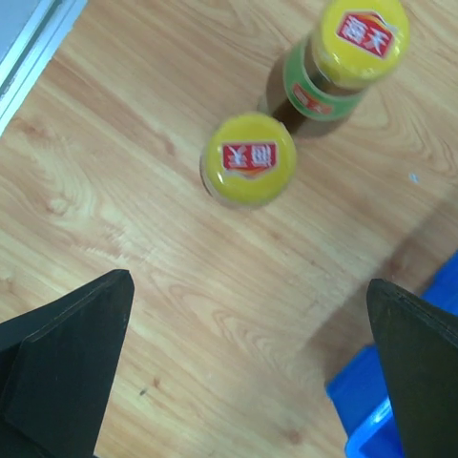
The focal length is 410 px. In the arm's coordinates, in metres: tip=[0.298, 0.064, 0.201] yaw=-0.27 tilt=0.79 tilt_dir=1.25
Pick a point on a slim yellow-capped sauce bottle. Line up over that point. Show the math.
Slim yellow-capped sauce bottle: at (249, 155)
Where the gripper would land: (238, 237)
Error right in the picture ~ 0.000 m
Error up in the picture ~ 0.046 m
Picture right, in the arm's axes = (cos(yaw), sin(yaw)) = (cos(-0.27), sin(-0.27)) = (0.964, -0.267)
Picture up, in the arm's axes = (-sin(yaw), cos(yaw)) = (0.267, 0.964)
Move = error right * picture right + error up * picture up = 0.000 * (0.964, -0.267) + 0.046 * (0.267, 0.964) = (0.012, 0.044) m
New position = tip + move = (0.298, 0.064) + (0.012, 0.044) = (0.310, 0.108) m
Length of the move = sqrt(0.012**2 + 0.044**2) = 0.046 m
Lined up to begin with (within 0.02 m)? 0.046 >= 0.02, so no
